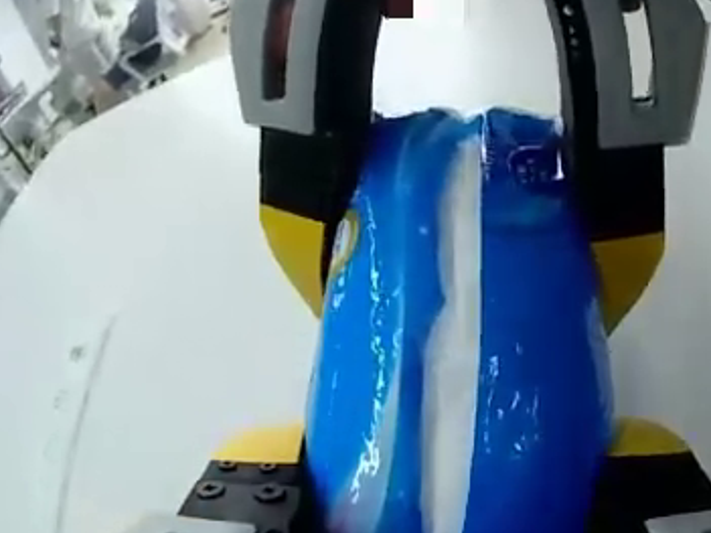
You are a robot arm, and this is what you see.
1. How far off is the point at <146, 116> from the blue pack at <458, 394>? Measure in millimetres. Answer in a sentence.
That's roughly 615 millimetres.
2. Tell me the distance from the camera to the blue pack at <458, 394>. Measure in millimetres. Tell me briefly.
Close to 76 millimetres.
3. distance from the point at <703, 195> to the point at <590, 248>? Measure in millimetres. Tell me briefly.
160 millimetres
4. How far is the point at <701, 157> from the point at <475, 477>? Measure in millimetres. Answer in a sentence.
They're about 238 millimetres apart.
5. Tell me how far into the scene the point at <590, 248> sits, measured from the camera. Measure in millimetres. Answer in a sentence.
Its depth is about 87 millimetres.
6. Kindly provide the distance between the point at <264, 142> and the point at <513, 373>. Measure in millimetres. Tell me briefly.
79 millimetres
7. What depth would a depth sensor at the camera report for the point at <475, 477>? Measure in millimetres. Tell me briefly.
Maybe 68 millimetres.
